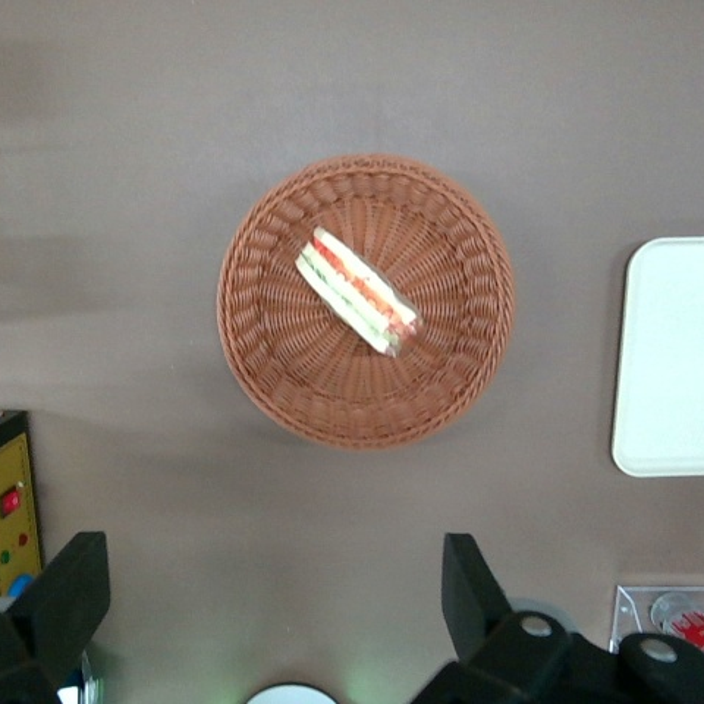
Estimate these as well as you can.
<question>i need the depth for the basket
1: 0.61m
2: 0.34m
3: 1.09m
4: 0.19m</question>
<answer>1: 0.61m</answer>
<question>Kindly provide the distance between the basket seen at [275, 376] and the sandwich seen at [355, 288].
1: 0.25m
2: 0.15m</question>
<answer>2: 0.15m</answer>
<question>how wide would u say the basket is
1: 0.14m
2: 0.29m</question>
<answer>2: 0.29m</answer>
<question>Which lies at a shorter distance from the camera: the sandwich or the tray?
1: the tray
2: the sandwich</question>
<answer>2: the sandwich</answer>
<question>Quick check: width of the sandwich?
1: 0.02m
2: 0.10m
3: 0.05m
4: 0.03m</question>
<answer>3: 0.05m</answer>
